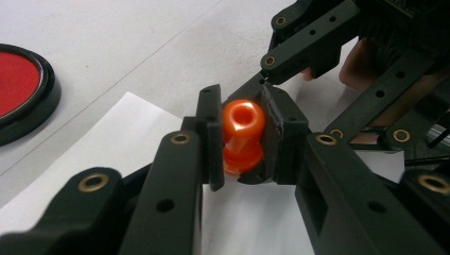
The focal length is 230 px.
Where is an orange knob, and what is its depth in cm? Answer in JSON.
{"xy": [244, 119], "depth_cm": 9.3}
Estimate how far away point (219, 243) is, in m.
0.11
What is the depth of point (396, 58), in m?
0.10
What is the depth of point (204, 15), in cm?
22.2
